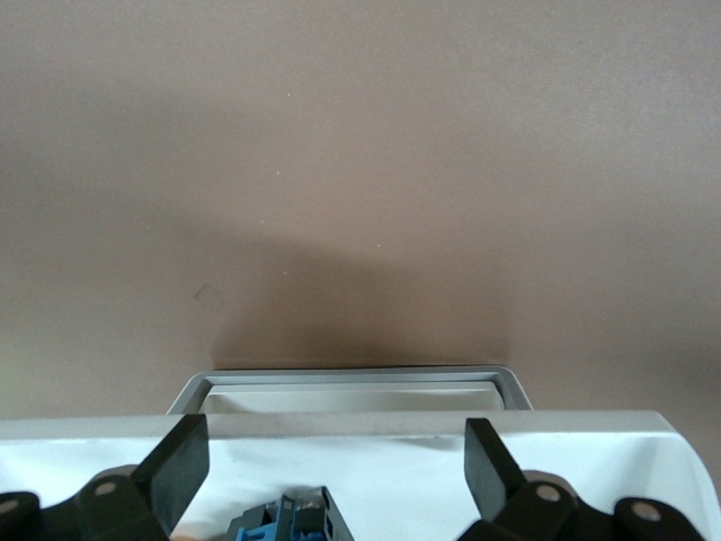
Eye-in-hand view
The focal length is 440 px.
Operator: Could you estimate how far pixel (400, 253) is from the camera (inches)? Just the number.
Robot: 13.8
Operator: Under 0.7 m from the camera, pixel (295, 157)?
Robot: Yes
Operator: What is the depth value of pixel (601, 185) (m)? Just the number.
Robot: 0.322
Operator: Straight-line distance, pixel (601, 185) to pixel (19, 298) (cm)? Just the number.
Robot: 49.4
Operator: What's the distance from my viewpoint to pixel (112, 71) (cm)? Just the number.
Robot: 30.9
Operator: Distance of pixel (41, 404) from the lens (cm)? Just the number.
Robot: 42.9
